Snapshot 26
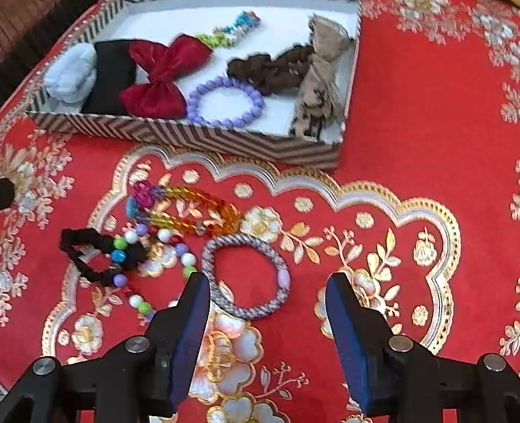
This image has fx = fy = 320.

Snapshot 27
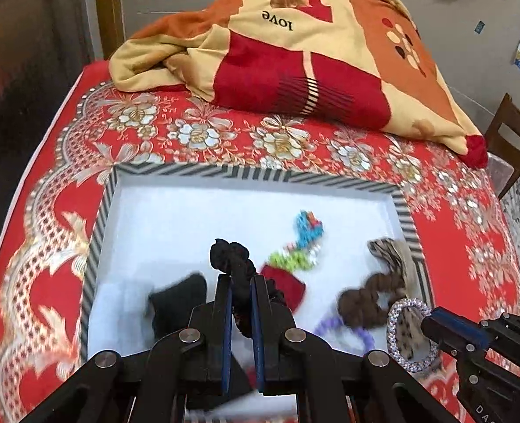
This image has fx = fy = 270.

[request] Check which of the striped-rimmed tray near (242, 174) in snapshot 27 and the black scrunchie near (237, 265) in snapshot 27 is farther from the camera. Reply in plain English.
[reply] Of the striped-rimmed tray near (242, 174) in snapshot 27 and the black scrunchie near (237, 265) in snapshot 27, the one sitting further away is the striped-rimmed tray.
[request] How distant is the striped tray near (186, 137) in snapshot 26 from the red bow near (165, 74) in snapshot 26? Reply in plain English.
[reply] The direct distance between the red bow near (165, 74) in snapshot 26 and the striped tray near (186, 137) in snapshot 26 works out to 90 mm.
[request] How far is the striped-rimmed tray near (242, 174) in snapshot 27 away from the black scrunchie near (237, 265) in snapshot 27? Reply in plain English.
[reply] The black scrunchie near (237, 265) in snapshot 27 lies at a distance from the striped-rimmed tray near (242, 174) in snapshot 27 of about 162 mm.
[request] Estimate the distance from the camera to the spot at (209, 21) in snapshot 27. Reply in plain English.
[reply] Along the camera's viewing axis, the spot at (209, 21) in snapshot 27 is 332 mm out.
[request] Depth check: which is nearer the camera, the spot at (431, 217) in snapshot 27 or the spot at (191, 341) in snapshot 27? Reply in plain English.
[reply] The nearer to the camera, of the spot at (431, 217) in snapshot 27 and the spot at (191, 341) in snapshot 27, is the spot at (191, 341) in snapshot 27.
